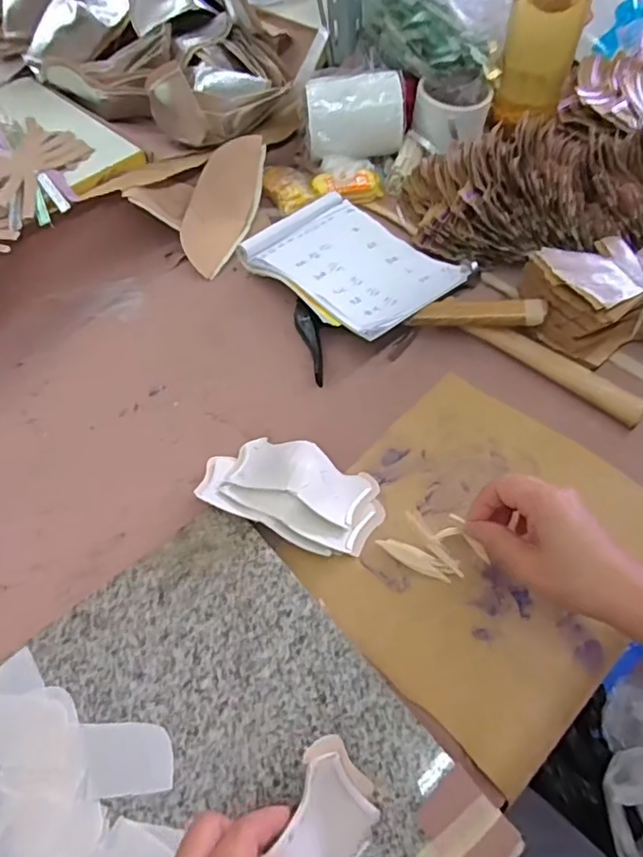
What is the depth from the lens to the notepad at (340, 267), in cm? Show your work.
Edge pixels: (239, 249), (470, 274)
Physical span across the line of sight ≈ 24.2 cm
Span in pixels = sqrt((470 - 239)^2 + (274 - 249)^2) = 232 px
Focal length ≈ 570 px
Depth = focal length * physical span / span in pixels = 570 * 24.2 / 232 = 59.5 cm
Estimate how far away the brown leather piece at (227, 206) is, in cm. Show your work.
Edge pixels: (257, 134), (201, 276)
Physical span across the line of sight ≈ 17.6 cm
Span in pixels = sqrt((257 - 201)^2 + (276 - 134)^2) = 153 px
Depth = focal length * physical span / span in pixels = 570 * 17.6 / 153 = 65.6 cm
